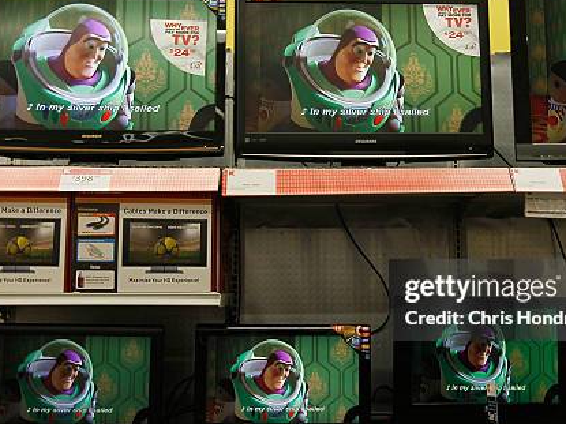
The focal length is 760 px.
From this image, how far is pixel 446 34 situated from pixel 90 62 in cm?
86

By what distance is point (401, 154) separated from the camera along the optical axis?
5.96 feet

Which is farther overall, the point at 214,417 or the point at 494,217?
the point at 494,217

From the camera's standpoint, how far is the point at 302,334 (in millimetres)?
1709

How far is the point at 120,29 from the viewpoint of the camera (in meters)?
1.87

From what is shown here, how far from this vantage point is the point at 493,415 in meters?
1.35

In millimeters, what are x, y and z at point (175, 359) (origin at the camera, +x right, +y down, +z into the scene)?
(-285, 390, 2038)

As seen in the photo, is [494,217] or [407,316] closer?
[407,316]

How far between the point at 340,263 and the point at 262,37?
638mm

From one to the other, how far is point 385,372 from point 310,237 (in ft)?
1.35

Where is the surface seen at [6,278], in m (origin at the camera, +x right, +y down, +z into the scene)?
(-0.60, 0.14, 1.67)

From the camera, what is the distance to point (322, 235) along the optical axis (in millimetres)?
2080

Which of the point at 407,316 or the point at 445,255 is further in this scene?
the point at 445,255

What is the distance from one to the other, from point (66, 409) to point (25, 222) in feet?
1.37

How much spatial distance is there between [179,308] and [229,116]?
55 cm

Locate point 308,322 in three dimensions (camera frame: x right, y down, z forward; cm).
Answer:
(7, 30, 205)

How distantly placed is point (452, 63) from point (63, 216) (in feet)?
3.20

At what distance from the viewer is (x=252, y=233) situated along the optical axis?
2.09 m

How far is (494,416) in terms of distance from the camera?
136 cm

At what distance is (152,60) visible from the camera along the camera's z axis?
185 centimetres

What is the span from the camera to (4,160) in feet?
7.12
